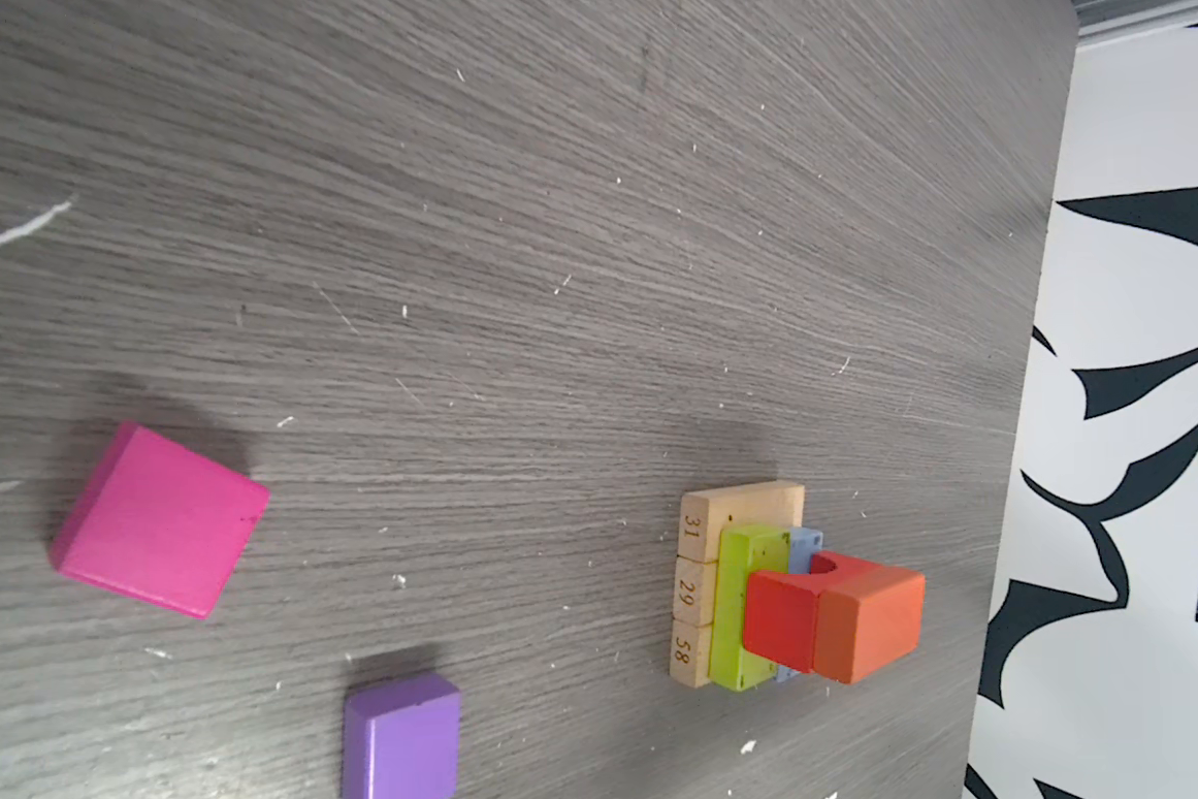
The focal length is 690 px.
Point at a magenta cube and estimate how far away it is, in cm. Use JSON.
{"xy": [151, 540], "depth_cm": 13.9}
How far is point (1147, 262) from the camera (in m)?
0.586
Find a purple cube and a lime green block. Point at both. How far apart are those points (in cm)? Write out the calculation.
Purple cube: pixel (398, 721), depth ≈ 18.4 cm
Lime green block: pixel (749, 544), depth ≈ 27.2 cm
Gap in the image plane ≈ 12.1 cm
Depth gap = 27.2 − 18.4 = 8.8 cm
Total distance = √(gap in the image plane² + depth gap²) = √(12.1² + 8.8²) = 15.0 cm
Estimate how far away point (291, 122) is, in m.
0.162
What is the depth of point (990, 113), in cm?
46.4
